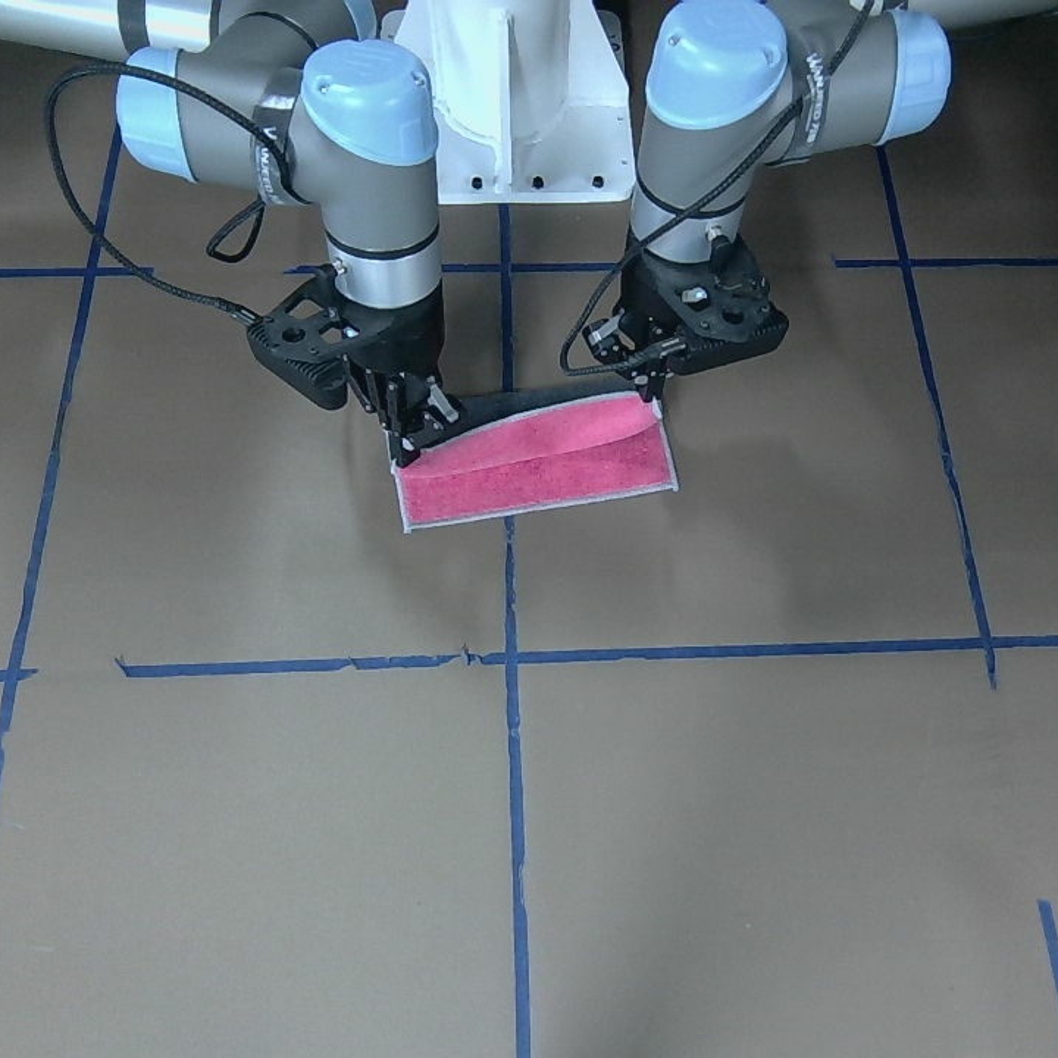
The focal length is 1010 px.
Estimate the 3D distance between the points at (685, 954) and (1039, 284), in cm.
73.0
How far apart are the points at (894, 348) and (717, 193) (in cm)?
40.0
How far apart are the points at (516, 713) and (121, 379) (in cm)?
47.6
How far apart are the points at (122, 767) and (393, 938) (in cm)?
24.8
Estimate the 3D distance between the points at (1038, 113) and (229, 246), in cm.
87.1
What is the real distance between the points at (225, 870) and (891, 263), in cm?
82.2
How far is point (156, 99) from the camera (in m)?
0.608
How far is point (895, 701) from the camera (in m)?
0.831
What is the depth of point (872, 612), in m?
0.860
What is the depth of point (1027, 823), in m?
0.794
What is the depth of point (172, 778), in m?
0.785
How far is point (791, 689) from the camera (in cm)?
83.4
